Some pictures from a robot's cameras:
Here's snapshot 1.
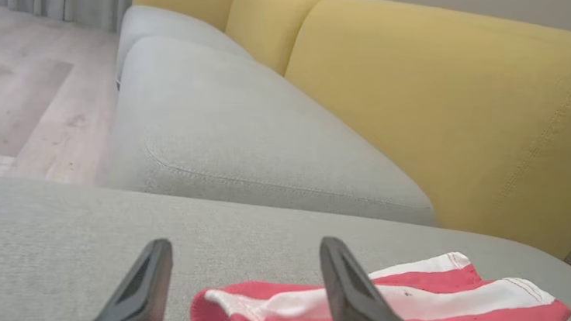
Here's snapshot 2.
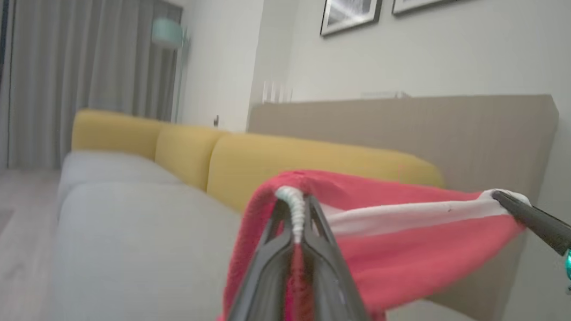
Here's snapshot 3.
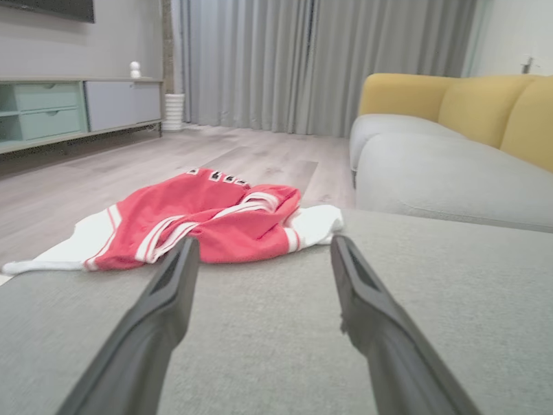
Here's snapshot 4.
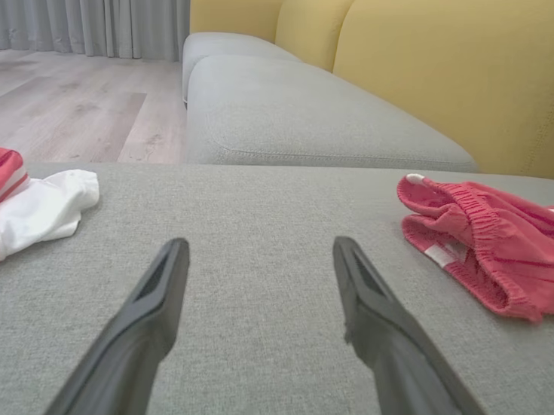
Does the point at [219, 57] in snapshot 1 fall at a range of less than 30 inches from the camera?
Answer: no
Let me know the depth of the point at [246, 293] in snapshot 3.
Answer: 11.7 inches
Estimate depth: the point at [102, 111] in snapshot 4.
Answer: 71.8 inches
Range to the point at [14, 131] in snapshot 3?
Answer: 67.7 inches
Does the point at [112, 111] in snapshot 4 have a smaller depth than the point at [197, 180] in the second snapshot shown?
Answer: no
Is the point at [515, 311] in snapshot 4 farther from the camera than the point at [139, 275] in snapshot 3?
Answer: no
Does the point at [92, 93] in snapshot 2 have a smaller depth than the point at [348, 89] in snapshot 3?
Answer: yes
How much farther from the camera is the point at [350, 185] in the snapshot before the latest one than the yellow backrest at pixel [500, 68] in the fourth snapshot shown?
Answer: 50.0 inches
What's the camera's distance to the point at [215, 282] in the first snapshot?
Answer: 9.5 inches
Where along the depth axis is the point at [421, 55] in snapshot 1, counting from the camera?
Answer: 36.9 inches
